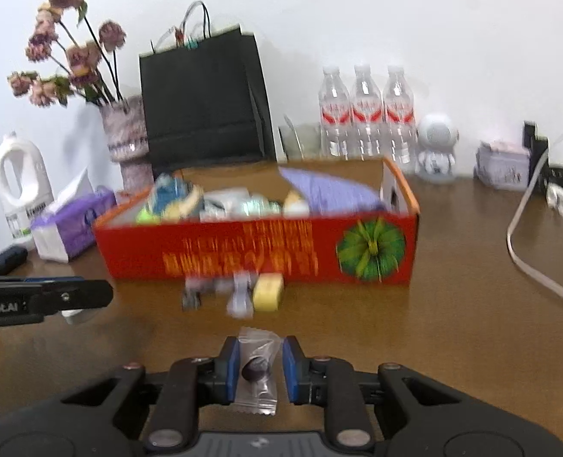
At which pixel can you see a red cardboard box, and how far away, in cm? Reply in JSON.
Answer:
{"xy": [242, 255], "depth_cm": 28.7}

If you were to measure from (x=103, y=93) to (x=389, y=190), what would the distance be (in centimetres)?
65.8

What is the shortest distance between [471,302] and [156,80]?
0.675 meters

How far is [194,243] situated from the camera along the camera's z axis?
291mm

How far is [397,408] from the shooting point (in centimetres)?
6.6

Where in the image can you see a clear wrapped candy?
[255, 369]

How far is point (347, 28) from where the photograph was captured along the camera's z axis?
56.3cm

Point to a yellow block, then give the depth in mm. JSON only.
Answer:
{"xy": [268, 296], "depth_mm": 263}

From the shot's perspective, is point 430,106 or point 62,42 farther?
point 62,42

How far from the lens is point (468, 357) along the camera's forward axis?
0.184 m

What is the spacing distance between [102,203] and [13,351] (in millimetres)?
303

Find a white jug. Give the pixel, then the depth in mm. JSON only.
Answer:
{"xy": [21, 182], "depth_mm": 493}

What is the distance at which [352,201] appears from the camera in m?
0.289

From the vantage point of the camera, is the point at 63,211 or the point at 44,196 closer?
the point at 63,211

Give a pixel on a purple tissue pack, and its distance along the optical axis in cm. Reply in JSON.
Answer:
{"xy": [70, 225], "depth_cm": 41.3}

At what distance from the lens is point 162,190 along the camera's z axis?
0.344 m

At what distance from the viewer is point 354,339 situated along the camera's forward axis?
0.721ft

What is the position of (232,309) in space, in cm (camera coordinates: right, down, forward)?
(-4.2, 6.9, 26.6)

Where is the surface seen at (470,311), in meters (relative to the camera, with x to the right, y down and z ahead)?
(0.160, 0.064, 0.228)

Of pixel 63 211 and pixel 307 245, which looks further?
pixel 63 211

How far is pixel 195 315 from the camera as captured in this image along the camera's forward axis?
26.5 centimetres

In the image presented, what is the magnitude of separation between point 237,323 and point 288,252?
0.075 m
